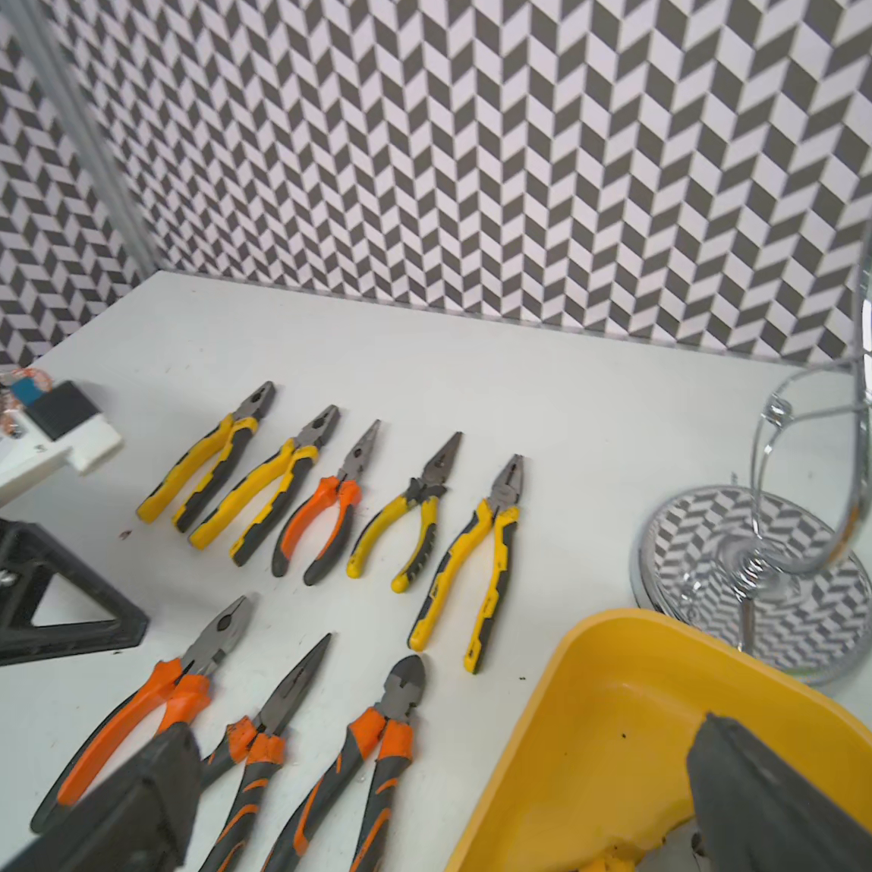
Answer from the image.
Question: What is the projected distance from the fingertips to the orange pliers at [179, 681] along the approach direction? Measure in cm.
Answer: 17.5

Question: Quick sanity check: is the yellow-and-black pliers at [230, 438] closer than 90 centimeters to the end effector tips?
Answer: Yes

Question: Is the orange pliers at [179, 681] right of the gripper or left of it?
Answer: left

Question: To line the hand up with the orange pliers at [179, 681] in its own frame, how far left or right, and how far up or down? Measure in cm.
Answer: 15.5 to the left, then 19.3 down

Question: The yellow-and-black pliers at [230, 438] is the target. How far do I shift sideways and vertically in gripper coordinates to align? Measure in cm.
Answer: 17.5 to the left, then 12.1 down

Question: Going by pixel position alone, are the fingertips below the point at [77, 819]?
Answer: No

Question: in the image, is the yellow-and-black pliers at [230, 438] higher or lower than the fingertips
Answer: Higher

